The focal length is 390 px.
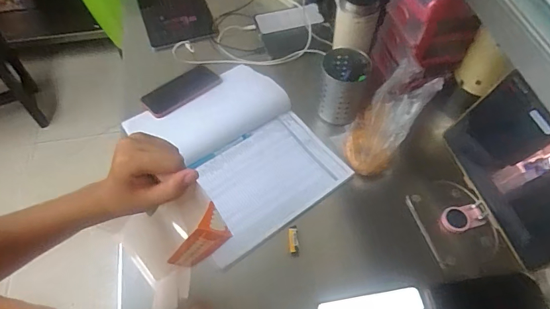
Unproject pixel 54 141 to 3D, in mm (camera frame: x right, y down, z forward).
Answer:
(-943, -55, 1677)

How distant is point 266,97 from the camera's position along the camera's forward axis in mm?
804

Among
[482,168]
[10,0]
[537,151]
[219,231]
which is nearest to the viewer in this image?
[219,231]

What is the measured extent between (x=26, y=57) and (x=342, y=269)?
1759 mm

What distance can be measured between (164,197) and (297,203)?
356 millimetres

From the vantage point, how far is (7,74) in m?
1.495

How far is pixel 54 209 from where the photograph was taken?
39.0 cm

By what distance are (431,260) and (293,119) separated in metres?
0.362

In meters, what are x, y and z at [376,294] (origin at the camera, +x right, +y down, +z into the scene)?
(0.156, 0.216, 0.605)

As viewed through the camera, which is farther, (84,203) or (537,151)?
(537,151)

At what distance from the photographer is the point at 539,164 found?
2.085 ft

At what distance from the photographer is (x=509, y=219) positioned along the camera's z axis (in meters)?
0.696

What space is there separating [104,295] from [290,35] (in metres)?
0.690

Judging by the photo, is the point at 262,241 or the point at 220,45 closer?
the point at 262,241

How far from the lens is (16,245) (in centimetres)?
39.5

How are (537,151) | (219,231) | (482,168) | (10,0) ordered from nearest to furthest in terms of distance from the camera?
1. (219,231)
2. (537,151)
3. (482,168)
4. (10,0)

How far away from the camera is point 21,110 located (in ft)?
5.205

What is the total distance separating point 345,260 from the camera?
640 millimetres

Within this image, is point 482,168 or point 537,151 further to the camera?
point 482,168

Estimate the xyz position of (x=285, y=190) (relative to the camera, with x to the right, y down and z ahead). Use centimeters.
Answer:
(1.9, 6.5, 70.8)

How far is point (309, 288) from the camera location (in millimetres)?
613

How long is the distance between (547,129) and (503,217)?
21.9 cm

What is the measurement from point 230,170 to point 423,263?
0.368 meters
